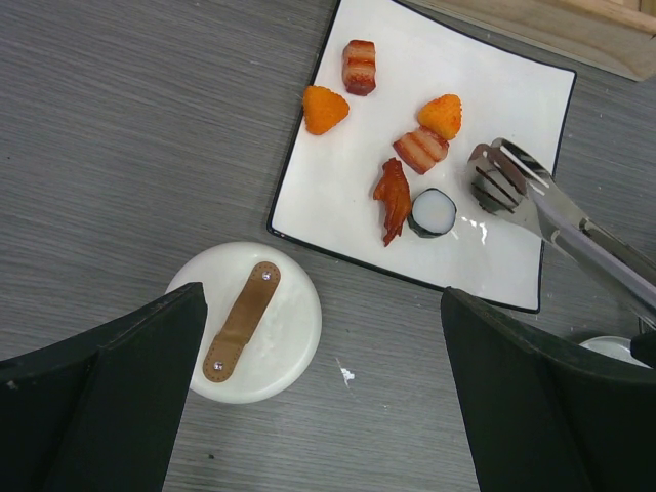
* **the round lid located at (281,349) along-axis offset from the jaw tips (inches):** 1.3
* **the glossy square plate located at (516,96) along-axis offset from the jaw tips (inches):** 9.2
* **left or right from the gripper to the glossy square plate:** right
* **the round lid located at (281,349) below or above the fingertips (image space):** below
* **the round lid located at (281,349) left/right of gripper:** left
